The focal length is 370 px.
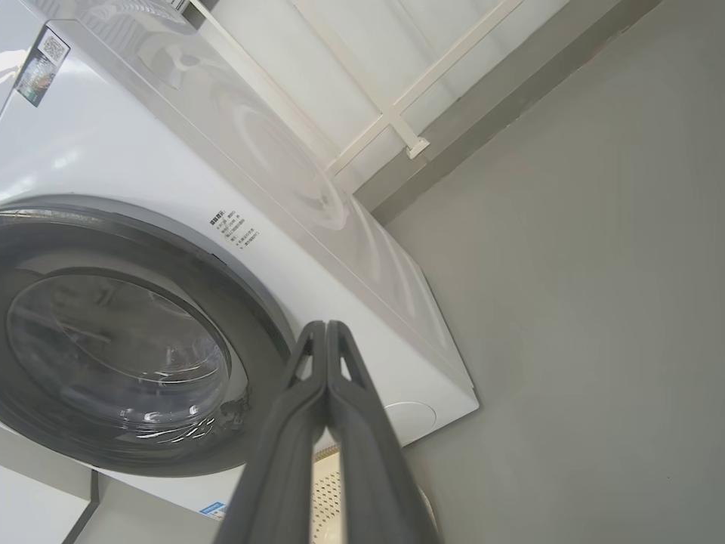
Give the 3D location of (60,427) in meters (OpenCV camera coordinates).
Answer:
(-0.462, 0.236, 0.493)

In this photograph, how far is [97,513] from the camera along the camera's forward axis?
4.455 feet

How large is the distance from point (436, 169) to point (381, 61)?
396 mm

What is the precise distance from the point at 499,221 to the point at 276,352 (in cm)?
65.0

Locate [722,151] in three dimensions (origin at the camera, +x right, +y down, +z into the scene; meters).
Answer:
(0.551, -0.184, 0.629)

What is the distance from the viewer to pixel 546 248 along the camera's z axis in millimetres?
742

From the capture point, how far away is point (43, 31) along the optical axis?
0.28 meters

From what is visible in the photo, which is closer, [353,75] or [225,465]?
[225,465]

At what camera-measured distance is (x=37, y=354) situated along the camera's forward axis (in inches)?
18.06

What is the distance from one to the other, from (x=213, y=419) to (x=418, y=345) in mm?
318

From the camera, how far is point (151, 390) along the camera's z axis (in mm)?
527

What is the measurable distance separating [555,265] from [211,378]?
61.2cm

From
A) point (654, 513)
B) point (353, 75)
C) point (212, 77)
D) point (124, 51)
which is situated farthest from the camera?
point (353, 75)

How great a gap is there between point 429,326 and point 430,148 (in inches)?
30.70

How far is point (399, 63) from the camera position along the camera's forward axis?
1.25 m

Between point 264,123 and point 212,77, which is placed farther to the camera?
point 264,123

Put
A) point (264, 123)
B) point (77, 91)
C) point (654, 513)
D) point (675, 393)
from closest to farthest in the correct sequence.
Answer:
point (77, 91)
point (654, 513)
point (675, 393)
point (264, 123)

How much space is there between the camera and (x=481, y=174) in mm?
1074

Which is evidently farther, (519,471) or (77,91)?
(519,471)

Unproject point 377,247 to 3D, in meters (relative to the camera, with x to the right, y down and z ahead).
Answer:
(0.025, -0.045, 0.712)

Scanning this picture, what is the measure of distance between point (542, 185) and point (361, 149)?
0.60m

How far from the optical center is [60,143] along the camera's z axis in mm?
318

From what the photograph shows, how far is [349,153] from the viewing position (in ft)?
4.17
